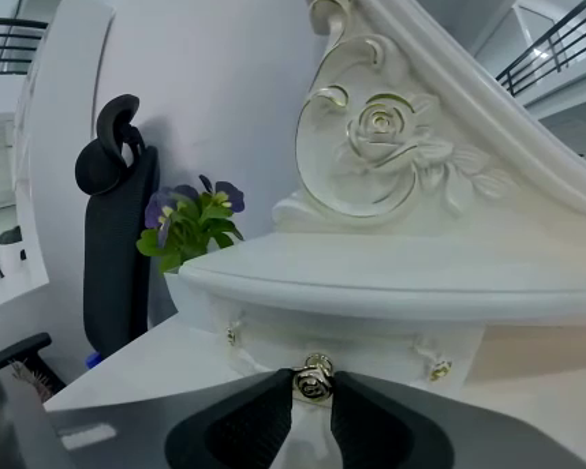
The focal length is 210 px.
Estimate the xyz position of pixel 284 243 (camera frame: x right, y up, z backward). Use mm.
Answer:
(-7, -7, -176)

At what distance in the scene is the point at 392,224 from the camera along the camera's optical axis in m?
0.181

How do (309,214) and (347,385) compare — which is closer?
(347,385)

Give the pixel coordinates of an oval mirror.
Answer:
[525, 38]

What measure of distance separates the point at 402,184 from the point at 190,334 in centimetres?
25.9

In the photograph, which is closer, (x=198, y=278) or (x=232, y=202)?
(x=198, y=278)

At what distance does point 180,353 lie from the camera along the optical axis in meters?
0.167

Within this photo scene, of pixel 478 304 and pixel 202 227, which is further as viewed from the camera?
pixel 202 227

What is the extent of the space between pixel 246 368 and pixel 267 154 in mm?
288

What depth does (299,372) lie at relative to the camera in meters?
0.092

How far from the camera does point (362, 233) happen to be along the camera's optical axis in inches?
7.53

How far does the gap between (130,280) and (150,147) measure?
20.6cm

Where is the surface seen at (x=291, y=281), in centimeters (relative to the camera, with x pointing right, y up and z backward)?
(-0.1, -2.0, -8.8)

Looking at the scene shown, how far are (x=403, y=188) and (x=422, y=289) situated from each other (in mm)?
132

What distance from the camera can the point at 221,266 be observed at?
0.399 feet

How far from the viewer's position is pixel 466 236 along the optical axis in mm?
152

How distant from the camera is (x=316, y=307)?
0.260ft

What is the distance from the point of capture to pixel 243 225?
0.346 meters

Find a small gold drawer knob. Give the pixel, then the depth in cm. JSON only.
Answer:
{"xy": [316, 378], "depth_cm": 8.8}
